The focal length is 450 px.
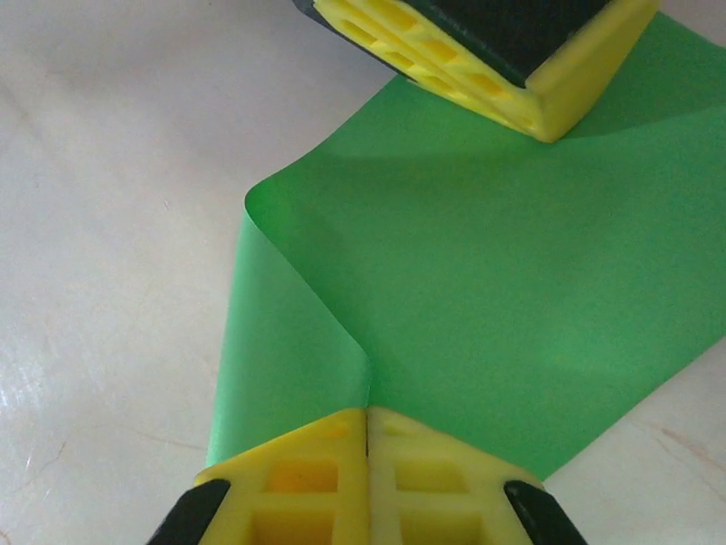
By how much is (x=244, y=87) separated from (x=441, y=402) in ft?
0.37

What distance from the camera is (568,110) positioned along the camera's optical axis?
9.3cm

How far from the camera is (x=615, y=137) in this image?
0.10 m

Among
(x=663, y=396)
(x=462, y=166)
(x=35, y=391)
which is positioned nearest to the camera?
(x=663, y=396)

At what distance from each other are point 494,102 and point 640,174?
38mm

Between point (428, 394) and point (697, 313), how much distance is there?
2.29 inches

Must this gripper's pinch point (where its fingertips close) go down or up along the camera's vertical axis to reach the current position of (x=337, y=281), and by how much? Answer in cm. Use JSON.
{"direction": "up", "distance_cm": 3.1}

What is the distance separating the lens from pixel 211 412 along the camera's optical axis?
0.12 meters

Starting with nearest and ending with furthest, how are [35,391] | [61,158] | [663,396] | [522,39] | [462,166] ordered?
[522,39] < [663,396] < [462,166] < [35,391] < [61,158]

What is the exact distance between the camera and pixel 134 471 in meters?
0.12

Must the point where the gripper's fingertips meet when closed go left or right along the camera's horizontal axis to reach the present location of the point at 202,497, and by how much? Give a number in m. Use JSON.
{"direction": "left", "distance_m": 0.023}

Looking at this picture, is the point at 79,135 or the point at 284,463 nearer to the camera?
the point at 284,463

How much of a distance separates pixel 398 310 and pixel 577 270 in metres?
0.04

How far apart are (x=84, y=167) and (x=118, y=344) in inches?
2.64

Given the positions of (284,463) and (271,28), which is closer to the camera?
(284,463)

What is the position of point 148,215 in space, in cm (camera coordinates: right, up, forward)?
(-6.7, 1.8, 14.1)

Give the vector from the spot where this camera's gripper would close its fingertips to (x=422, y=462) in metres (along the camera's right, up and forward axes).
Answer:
(0.009, 0.003, -0.023)

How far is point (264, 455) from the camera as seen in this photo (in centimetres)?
7.1

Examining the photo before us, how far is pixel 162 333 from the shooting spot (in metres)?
0.13

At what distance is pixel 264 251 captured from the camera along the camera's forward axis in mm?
123

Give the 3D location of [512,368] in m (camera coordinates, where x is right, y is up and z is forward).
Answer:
(0.034, -0.021, 0.098)

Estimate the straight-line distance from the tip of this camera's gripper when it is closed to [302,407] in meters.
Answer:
0.02

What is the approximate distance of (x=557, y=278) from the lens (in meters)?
0.10

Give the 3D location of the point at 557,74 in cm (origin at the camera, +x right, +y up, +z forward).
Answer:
(3.3, 3.3, 7.4)

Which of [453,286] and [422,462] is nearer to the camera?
[422,462]

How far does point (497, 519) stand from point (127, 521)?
0.11 m

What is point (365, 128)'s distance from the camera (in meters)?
0.12
